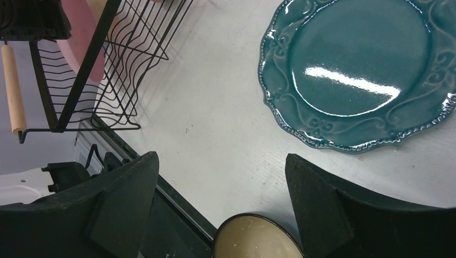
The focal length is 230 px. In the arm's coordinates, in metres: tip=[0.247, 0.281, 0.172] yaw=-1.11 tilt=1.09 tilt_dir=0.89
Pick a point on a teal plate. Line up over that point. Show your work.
Teal plate: at (356, 67)
Where the gripper would land: (308, 150)
Gap right in the image ≈ 0.057 m
Gap up in the image ≈ 0.089 m
Image right, in the arm's axes = (cos(yaw), sin(yaw)) = (cos(-1.11), sin(-1.11)) = (0.445, -0.896)
Image up, in the arm's axes = (-sin(yaw), cos(yaw)) = (0.896, 0.445)
Move = gap right × image right + gap up × image up = 0.057 × (0.445, -0.896) + 0.089 × (0.896, 0.445) = (0.105, -0.011) m
Target = tip + move = (0.247, 0.281) + (0.105, -0.011) = (0.352, 0.270) m
Length of the move = √(0.105² + (-0.011)²) = 0.106 m
Lined up before moving (within 0.02 m)? 0.106 ≥ 0.02, so no
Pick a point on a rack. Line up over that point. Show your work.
Rack: at (140, 40)
Where the gripper would land: (308, 150)
Gap right in the image ≈ -0.347 m
Gap up in the image ≈ 0.229 m
Image right, in the arm's axes = (cos(yaw), sin(yaw)) = (cos(-1.11), sin(-1.11)) = (0.445, -0.896)
Image up, in the arm's axes = (-sin(yaw), cos(yaw)) = (0.896, 0.445)
Move = gap right × image right + gap up × image up = -0.347 × (0.445, -0.896) + 0.229 × (0.896, 0.445) = (0.051, 0.413) m
Target = tip + move = (0.247, 0.281) + (0.051, 0.413) = (0.298, 0.694) m
Length of the move = √(0.051² + 0.413²) = 0.416 m
Lined up before moving (within 0.02 m)? 0.416 ≥ 0.02, so no
